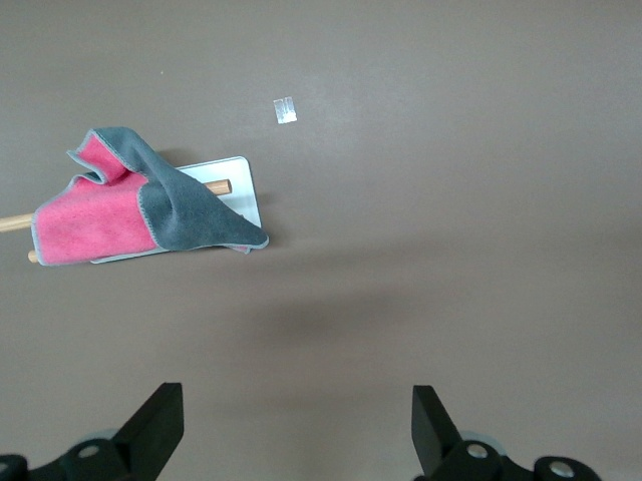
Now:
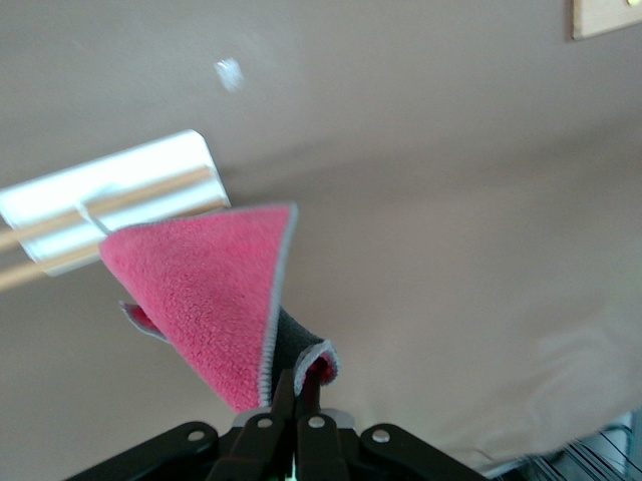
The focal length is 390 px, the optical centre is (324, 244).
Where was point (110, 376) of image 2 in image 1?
[120, 372]
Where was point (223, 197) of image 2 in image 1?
[256, 223]
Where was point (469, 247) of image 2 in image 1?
[522, 334]
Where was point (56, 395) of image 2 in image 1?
[71, 376]
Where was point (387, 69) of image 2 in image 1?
[445, 125]
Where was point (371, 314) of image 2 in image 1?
[391, 382]
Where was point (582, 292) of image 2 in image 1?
out of view
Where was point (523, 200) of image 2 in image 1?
[598, 294]
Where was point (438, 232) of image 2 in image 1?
[484, 309]
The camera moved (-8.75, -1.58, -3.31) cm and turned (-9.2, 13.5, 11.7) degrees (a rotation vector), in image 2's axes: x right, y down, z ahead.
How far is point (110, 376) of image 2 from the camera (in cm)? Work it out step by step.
In image 1: (120, 372)
Lens distortion: small
Corrected for the turn = (120, 372) rotated by (9.2, -13.5, -11.7) degrees = (29, 372)
Shift in x = 29 − 110 = -81 px
Pixels from centre = 29 − 324 = -295 px
Depth = (focal length × move right − pixels from centre × move ahead) ÷ shift = (390 × (-8.75) − (-295) × (-3.31)) ÷ (-81) = (-3412.5 − 976.45) ÷ (-81) = -4388.95 ÷ (-81) = 54.2 cm
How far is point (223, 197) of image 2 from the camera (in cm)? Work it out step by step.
In image 1: (256, 223)
Lens distortion: small
Corrected for the turn = (256, 223) rotated by (9.2, -13.5, -11.7) degrees = (143, 181)
Shift in x = 143 − 223 = -80 px
Pixels from centre = 143 − 324 = -181 px
Depth = (focal length × move right − pixels from centre × move ahead) ÷ shift = (390 × (-8.75) − (-181) × (-3.31)) ÷ (-80) = (-3412.5 − 599.11) ÷ (-80) = -4011.61 ÷ (-80) = 50.1 cm
